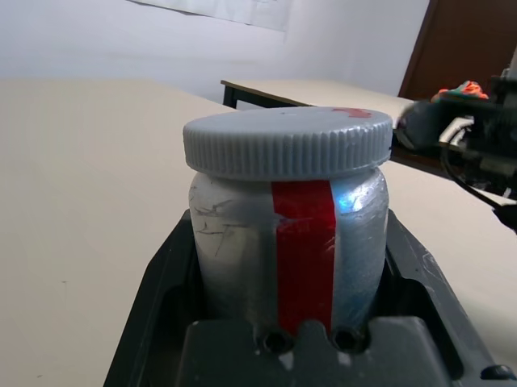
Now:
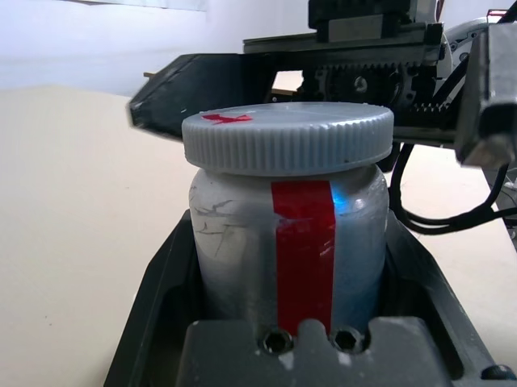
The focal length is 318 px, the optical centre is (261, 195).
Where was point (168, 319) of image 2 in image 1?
on the gripper
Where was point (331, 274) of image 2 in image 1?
on the gripper
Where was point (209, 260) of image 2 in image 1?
on the gripper
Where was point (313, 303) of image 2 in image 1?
on the gripper
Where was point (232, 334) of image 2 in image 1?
on the gripper
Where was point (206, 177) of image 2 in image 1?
on the gripper
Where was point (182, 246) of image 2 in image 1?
on the gripper
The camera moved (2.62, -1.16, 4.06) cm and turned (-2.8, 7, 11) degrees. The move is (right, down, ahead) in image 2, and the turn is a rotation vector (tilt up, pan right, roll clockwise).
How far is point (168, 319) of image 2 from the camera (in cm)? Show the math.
In image 1: it moves with the camera, so can't triangulate
Estimated depth: about 7.6 cm
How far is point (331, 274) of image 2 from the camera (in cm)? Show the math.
In image 1: it moves with the camera, so can't triangulate
Estimated depth: about 7.5 cm
